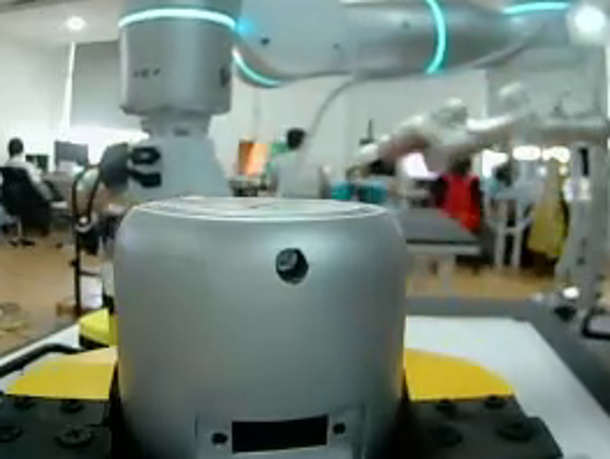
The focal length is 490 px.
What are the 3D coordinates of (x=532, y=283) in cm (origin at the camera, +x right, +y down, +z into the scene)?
(180.5, 49.2, 363.0)

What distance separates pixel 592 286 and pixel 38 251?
4.434m

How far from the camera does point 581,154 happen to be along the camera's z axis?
84.95 inches

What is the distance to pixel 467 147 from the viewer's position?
163.0cm

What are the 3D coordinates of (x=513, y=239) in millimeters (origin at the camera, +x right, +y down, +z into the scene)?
(2017, 161, 4482)

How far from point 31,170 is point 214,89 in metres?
5.161

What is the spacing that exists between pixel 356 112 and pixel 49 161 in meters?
3.520

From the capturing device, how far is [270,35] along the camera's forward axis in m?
0.442

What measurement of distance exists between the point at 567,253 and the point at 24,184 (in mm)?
4909

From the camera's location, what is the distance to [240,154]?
15.687 ft

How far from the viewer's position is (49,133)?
537.7 cm

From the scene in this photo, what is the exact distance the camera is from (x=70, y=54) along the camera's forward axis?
16.822 ft

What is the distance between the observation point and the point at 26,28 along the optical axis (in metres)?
4.614

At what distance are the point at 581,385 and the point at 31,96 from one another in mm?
6075

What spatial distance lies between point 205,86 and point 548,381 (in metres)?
0.462

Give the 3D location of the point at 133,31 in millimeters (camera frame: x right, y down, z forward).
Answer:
(-133, -151, 342)

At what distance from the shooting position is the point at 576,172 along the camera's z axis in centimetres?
222.8

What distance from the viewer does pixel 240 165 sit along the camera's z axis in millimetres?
4784
